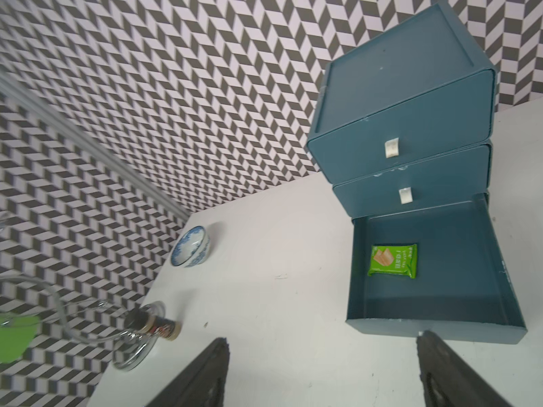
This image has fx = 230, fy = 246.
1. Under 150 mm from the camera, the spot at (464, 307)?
no
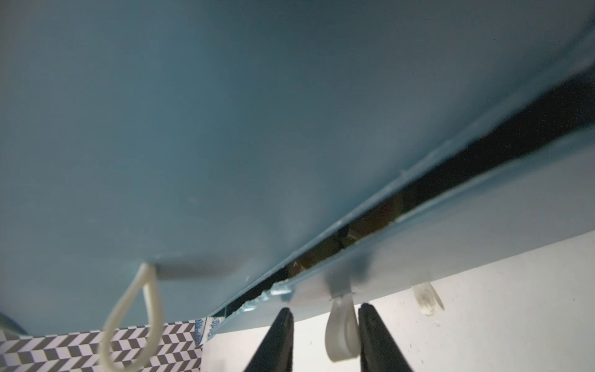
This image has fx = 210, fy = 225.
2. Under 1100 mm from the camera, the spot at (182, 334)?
yes
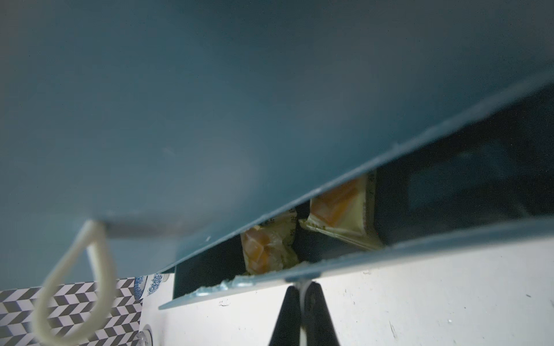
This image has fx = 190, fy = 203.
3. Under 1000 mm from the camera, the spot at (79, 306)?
yes
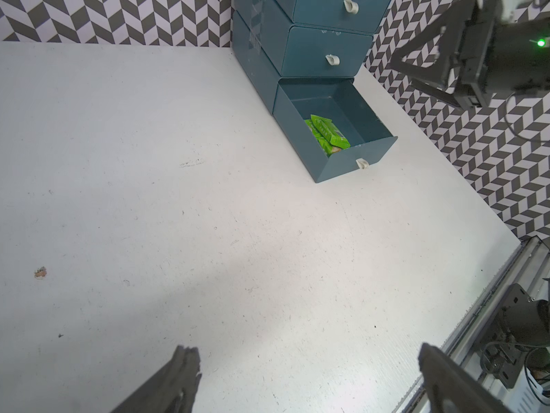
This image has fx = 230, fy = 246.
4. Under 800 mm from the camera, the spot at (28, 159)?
yes
